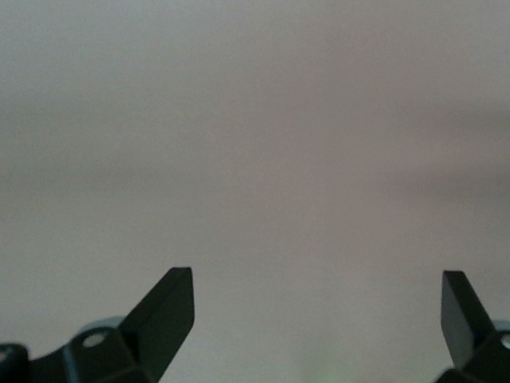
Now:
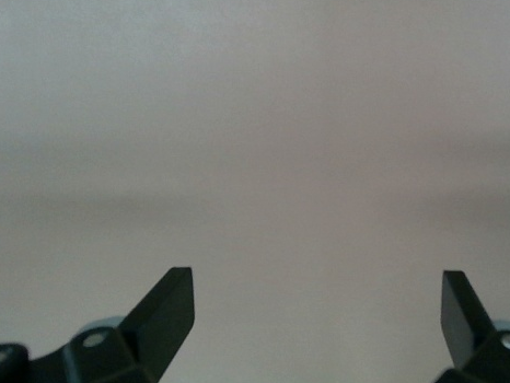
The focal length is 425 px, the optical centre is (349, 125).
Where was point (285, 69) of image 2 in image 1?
[288, 20]
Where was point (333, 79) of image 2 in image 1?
[339, 32]
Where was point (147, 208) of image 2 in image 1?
[143, 163]
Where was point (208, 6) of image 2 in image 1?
out of view
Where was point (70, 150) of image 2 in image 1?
[61, 101]
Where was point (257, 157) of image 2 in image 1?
[258, 112]
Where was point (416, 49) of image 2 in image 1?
[429, 2]
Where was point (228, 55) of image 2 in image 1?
[228, 3]
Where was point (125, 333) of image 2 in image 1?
on the gripper
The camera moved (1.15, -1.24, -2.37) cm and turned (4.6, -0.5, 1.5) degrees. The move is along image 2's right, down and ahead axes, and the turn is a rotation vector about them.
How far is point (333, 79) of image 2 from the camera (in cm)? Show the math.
Same point in image 1: (339, 32)
Lens distortion: small
Without the rotation = (339, 32) rotated by (-4.6, 0.5, -1.5) degrees = (341, 67)
Shift in y = 67 - 79 = -12 px
Pixels from centre = 67 - 125 = -58 px
Depth = (focal length × move down - pixels from centre × move ahead) / shift = (425 × (-1.24) - (-58) × (-2.37)) / (-12) = (-527 - 137.46) / (-12) = -664.46 / (-12) = 55.4 cm
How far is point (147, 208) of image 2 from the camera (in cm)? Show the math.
Same point in image 1: (143, 163)
Lens distortion: small
Without the rotation = (143, 163) rotated by (-4.6, 0.5, -1.5) degrees = (147, 203)
Shift in y = 203 - 208 = -5 px, too small to triangulate
Estimated depth ≈ 58.1 cm
